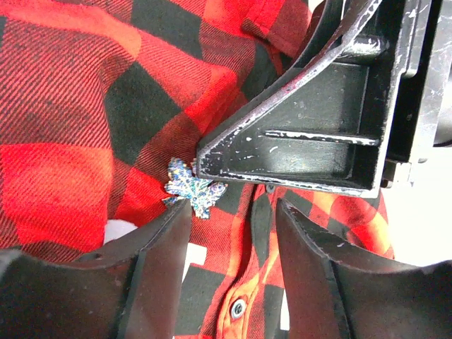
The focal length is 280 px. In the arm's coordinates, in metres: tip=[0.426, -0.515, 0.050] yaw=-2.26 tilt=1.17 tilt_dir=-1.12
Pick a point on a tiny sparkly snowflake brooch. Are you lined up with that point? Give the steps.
Tiny sparkly snowflake brooch: at (203, 192)
Going straight down, the gripper lands at: (208, 205)
Gap right in the image ≈ -0.006 m
Gap up in the image ≈ 0.007 m
Image right, in the arm's axes = (cos(yaw), sin(yaw)) = (cos(-2.26), sin(-2.26)) = (-0.636, -0.772)
Image up, in the arm's axes = (-sin(yaw), cos(yaw)) = (0.772, -0.636)
Move = gap right * image right + gap up * image up = -0.006 * (-0.636, -0.772) + 0.007 * (0.772, -0.636) = (0.009, 0.000) m
New position = tip + move = (0.426, -0.515) + (0.009, 0.000) = (0.435, -0.515) m
Distance to move = sqrt(0.009^2 + 0.000^2) = 0.009 m
Lined up (within 0.02 m)? 0.009 < 0.02, so yes
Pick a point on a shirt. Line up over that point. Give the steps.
Shirt: at (115, 86)
Going straight down, the gripper lands at: (208, 205)
Gap right in the image ≈ -0.068 m
Gap up in the image ≈ 0.045 m
Image right, in the arm's axes = (cos(yaw), sin(yaw)) = (cos(-2.26), sin(-2.26)) = (-0.636, -0.772)
Image up, in the arm's axes = (-sin(yaw), cos(yaw)) = (0.772, -0.636)
Move = gap right * image right + gap up * image up = -0.068 * (-0.636, -0.772) + 0.045 * (0.772, -0.636) = (0.078, 0.024) m
New position = tip + move = (0.426, -0.515) + (0.078, 0.024) = (0.504, -0.491) m
Distance to move = sqrt(0.078^2 + 0.024^2) = 0.082 m
Lined up before the move (within 0.02 m)? 0.082 >= 0.02, so no
